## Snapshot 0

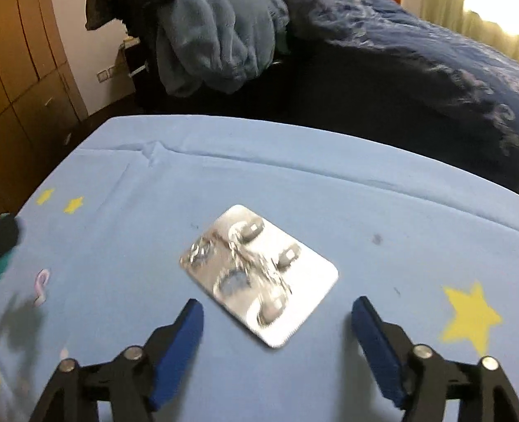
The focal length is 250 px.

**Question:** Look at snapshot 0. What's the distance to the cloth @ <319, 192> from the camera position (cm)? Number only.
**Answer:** 17.2

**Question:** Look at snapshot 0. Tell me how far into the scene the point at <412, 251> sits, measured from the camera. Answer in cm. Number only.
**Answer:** 13.3

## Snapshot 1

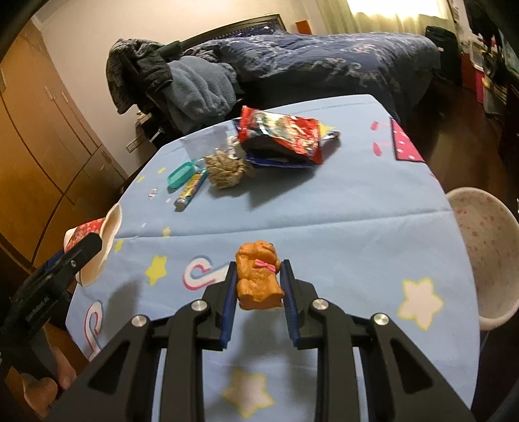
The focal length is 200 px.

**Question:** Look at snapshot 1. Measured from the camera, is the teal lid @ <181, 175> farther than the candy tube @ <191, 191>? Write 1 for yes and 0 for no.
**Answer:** 1

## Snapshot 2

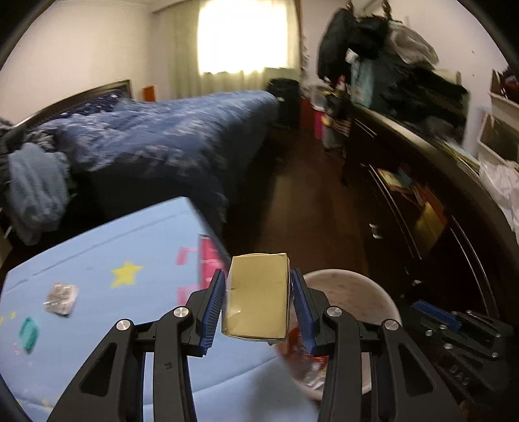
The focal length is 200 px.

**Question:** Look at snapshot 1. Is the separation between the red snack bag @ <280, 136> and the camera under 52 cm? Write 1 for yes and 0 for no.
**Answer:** 1

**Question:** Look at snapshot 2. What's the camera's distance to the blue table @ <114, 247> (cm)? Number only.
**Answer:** 26.2

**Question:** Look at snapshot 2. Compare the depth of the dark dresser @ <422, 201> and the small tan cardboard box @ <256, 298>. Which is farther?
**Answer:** dark dresser

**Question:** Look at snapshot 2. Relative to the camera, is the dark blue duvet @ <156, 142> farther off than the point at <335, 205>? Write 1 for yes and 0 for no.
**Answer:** 0

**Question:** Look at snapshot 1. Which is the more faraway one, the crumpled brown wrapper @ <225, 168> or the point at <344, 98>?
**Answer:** point at <344, 98>

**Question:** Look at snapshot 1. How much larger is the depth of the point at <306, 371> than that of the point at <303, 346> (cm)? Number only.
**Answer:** 3.5

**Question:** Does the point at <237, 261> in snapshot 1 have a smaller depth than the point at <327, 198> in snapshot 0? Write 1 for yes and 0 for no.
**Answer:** 1

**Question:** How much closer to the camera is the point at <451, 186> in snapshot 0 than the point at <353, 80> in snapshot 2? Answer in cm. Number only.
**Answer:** 71.8

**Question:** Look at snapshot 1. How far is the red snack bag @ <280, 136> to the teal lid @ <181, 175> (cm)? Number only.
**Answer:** 18.3

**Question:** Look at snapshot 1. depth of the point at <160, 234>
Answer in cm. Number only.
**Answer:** 24.8

